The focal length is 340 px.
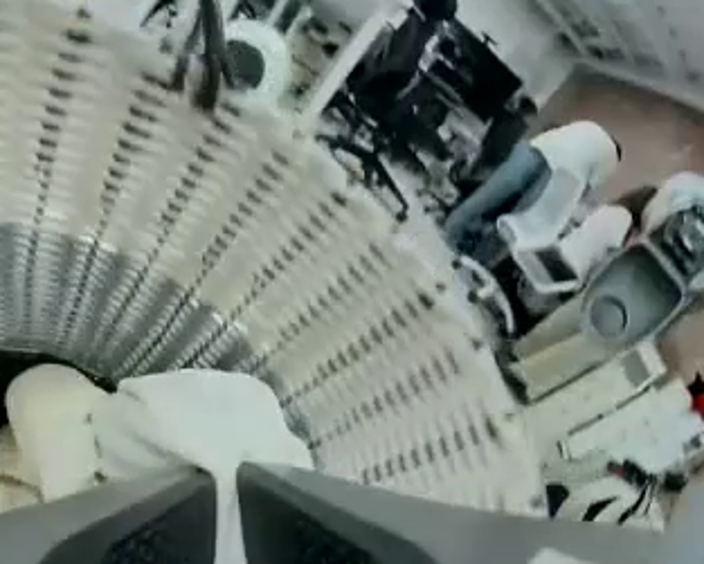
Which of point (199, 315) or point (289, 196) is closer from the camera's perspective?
point (289, 196)

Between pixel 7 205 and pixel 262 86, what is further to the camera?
pixel 262 86

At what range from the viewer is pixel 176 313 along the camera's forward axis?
0.241 m

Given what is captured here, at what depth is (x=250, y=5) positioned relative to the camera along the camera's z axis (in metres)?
1.892

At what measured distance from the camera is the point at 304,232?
0.217m

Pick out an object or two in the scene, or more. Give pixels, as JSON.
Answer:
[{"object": "white garment", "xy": [192, 416]}]

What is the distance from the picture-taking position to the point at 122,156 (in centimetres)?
16.3

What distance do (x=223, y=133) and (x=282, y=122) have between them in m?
0.034

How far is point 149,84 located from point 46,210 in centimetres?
11.0

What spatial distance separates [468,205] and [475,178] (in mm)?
271

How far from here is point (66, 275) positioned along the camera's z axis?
7.51 inches

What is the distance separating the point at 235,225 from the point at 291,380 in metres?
0.123

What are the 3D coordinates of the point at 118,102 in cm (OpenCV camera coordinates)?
(-11.8, -10.2, 14.1)

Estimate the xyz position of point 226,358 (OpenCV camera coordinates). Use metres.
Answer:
(-0.099, 0.063, 0.257)

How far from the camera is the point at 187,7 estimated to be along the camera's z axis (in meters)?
0.944

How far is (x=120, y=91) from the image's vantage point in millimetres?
138

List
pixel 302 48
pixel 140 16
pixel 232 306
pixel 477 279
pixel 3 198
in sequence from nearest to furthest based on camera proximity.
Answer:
1. pixel 3 198
2. pixel 232 306
3. pixel 140 16
4. pixel 477 279
5. pixel 302 48

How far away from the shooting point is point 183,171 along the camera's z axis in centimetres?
18.4
